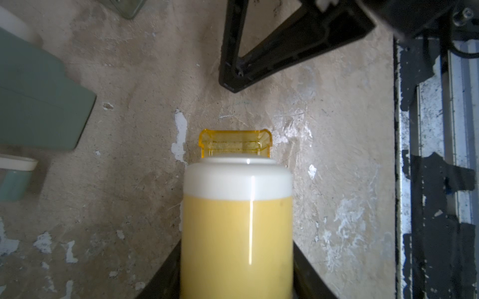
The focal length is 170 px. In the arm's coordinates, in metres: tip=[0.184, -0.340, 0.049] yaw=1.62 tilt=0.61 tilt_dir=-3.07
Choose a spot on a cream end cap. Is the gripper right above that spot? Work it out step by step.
Cream end cap: at (237, 233)
Going straight down, the gripper lands at: (238, 220)
Gap right in the image ≈ 0.001 m
Gap up in the image ≈ 0.016 m, ignoring height (the point only appears below the landing spot because of the viewpoint)
Image right, in the arm's axes = (cos(yaw), sin(yaw)) = (cos(1.62), sin(1.62)) = (-0.049, 0.999)
Image up, in the arm's axes = (-sin(yaw), cos(yaw)) = (-0.999, -0.049)
Move = gap right × image right + gap up × image up = 0.001 × (-0.049, 0.999) + 0.016 × (-0.999, -0.049) = (-0.016, 0.000) m
Target = tip + move = (0.184, -0.340) + (-0.016, 0.000) = (0.168, -0.340) m
Length of the move = √((-0.016)² + 0.000²) = 0.016 m
Lined up (within 0.02 m)? 0.016 < 0.02, so yes
